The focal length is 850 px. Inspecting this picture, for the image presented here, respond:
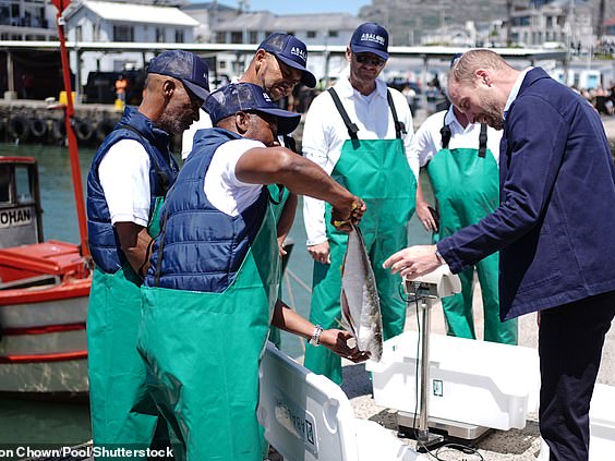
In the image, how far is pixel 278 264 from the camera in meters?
2.81

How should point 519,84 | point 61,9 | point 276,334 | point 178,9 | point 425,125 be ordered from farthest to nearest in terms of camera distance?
1. point 178,9
2. point 61,9
3. point 425,125
4. point 276,334
5. point 519,84

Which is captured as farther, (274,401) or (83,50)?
(83,50)

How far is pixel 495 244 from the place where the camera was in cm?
271

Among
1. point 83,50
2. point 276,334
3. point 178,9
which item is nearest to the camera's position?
point 276,334

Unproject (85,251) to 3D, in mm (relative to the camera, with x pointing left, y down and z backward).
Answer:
(1973, 184, -7562)

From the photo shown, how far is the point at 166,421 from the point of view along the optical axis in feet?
10.0

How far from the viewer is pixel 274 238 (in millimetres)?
2726

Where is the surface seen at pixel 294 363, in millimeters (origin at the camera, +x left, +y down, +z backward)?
(43, 452, -2892)

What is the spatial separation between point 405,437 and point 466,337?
2.87ft

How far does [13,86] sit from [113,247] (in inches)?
1461

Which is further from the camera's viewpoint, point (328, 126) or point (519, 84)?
point (328, 126)

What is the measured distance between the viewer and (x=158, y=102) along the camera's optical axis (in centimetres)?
327

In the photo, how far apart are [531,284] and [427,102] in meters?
32.7

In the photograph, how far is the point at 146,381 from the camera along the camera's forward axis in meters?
2.93

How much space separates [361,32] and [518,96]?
185cm

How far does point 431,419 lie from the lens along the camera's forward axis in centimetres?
394

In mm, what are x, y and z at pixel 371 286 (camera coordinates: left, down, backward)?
(-213, 185, -2839)

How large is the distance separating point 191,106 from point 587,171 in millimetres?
1504

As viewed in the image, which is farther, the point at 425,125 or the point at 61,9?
the point at 61,9

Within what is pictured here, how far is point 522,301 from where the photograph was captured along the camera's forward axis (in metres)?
2.75

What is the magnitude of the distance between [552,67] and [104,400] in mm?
51530

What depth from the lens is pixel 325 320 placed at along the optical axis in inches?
173
